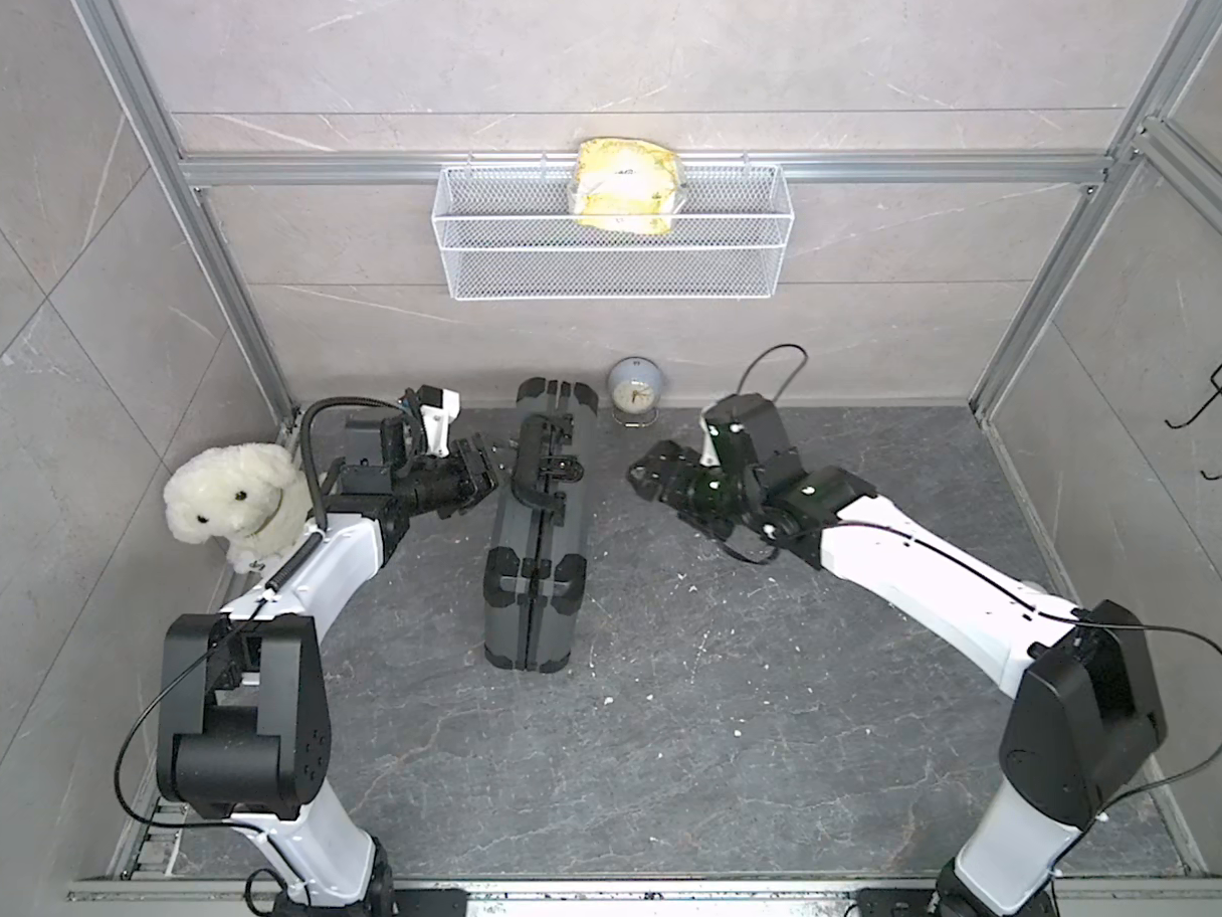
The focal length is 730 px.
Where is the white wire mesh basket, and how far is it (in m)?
(497, 230), 0.918 m
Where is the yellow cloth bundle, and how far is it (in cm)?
(623, 183), 87.1 cm
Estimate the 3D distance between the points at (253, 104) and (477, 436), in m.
0.502
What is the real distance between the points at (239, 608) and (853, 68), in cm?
86.2
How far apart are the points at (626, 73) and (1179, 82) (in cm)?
63.9
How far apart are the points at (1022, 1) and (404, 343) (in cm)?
92.0
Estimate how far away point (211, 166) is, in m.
0.933
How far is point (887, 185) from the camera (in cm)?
98.1
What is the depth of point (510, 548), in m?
0.786
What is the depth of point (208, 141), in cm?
92.6
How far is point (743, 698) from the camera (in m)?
0.916
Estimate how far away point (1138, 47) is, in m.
0.846
